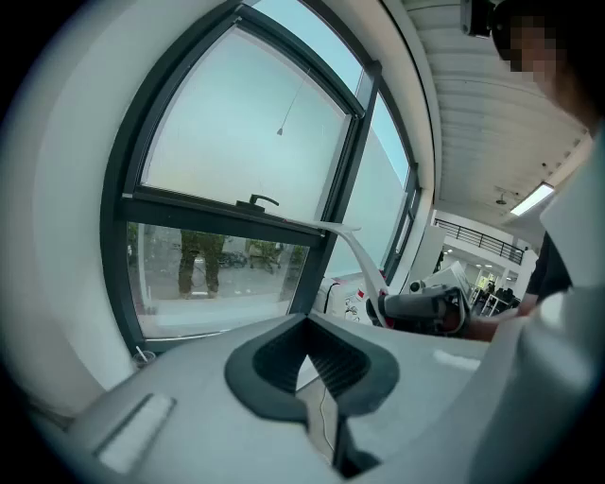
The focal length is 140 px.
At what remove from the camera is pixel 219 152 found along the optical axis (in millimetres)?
412

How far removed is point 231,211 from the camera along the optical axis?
1.474 feet

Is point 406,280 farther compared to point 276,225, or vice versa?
point 406,280

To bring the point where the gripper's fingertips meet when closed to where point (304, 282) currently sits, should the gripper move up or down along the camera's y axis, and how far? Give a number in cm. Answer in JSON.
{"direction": "down", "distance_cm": 19.5}

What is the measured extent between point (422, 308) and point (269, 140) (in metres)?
0.683

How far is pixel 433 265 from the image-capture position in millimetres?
2290

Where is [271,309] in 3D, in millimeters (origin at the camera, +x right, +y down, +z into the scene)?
(-219, 442, 896)

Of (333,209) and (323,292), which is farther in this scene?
(323,292)

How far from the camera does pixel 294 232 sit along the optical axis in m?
0.662

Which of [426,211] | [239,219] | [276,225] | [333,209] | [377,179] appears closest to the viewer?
[239,219]

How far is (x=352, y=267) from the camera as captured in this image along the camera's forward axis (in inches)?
57.33

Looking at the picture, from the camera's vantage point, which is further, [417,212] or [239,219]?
[417,212]

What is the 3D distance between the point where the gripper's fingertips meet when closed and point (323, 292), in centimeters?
88.5

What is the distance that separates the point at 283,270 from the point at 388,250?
1962 millimetres

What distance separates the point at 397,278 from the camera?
2713 millimetres

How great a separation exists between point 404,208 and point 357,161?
5.583 feet

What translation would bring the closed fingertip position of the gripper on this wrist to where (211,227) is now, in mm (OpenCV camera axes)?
(-320, -109, 318)

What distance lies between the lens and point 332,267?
119.8 centimetres

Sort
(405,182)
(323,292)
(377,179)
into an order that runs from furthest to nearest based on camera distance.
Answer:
(405,182)
(377,179)
(323,292)

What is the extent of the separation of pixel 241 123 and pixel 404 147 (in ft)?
6.254

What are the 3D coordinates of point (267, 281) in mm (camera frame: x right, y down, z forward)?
(-215, 216, 793)

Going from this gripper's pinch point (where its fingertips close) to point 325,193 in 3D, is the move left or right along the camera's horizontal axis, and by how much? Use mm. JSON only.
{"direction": "right", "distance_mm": 110}

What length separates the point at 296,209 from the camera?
705mm

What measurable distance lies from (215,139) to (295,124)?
1.188ft

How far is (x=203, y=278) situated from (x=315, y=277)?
601 millimetres

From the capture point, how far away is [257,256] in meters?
0.694

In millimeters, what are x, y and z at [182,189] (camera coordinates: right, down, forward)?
(-406, -182, 375)
